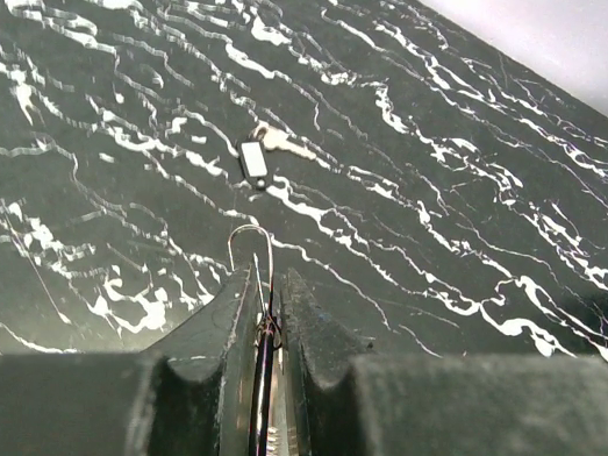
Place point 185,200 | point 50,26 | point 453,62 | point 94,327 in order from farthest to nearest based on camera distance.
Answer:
point 453,62, point 50,26, point 185,200, point 94,327

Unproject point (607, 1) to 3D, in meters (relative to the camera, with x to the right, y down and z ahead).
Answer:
(0.352, -0.263, 0.544)

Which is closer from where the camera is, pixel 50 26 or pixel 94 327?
pixel 94 327

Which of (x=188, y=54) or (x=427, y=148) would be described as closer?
(x=188, y=54)

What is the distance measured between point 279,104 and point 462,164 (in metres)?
0.177

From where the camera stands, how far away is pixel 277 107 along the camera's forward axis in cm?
38.5

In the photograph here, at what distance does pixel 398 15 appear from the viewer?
0.543 metres

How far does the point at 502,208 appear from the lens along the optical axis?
413 millimetres

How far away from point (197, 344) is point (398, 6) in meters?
0.571

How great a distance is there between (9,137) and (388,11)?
0.440m

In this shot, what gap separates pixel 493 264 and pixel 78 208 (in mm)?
309

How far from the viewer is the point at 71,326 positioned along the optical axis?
23.7 cm

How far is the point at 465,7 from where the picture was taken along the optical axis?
2.004ft

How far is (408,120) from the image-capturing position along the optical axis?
437 millimetres

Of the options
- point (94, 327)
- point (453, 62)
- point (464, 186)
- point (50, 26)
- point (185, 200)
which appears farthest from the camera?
point (453, 62)

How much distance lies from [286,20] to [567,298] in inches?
14.32

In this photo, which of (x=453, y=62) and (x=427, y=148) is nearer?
(x=427, y=148)

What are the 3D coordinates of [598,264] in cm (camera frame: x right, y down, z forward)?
(25.9, 3.2, 41.6)

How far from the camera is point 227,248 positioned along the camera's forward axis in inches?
11.65

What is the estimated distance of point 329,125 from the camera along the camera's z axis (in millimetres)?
396

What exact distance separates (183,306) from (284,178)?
0.129 metres

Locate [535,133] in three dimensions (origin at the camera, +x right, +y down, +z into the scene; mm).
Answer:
(248, -102, 501)

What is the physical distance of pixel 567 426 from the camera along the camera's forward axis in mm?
33
